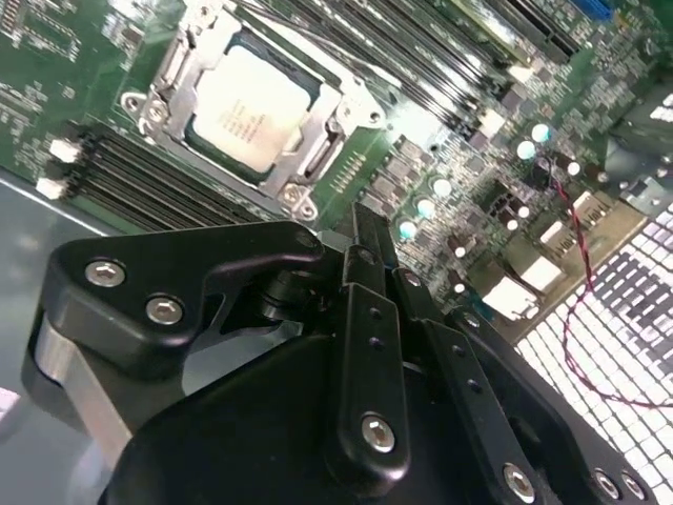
- What's the spatial distance between the socket at 169,100 and the cpu at 250,97?
- 3.7 centimeters.
- What's the depth to the socket at 169,100?
- 18.5 centimeters.
- Depth reading at the spot at pixel 90,390?
- 6.6 centimeters.
- Quick sanity check: the spot at pixel 280,63 more than 33 centimeters out from the camera?
- No.
- depth from camera for the cpu at 250,97
- 18.2 centimeters.
